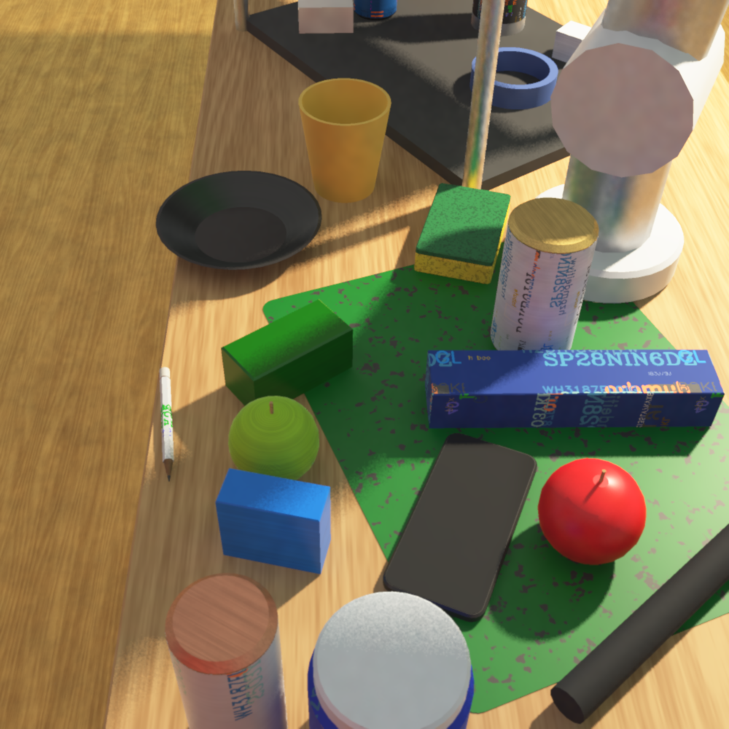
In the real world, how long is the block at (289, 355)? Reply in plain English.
At full length, the block at (289, 355) measures close to 10.4 cm.
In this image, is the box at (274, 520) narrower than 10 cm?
yes
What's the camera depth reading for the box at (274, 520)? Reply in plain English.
Seen from the camera, the box at (274, 520) lies at a depth of 58.2 cm.
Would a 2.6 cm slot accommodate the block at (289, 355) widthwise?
no
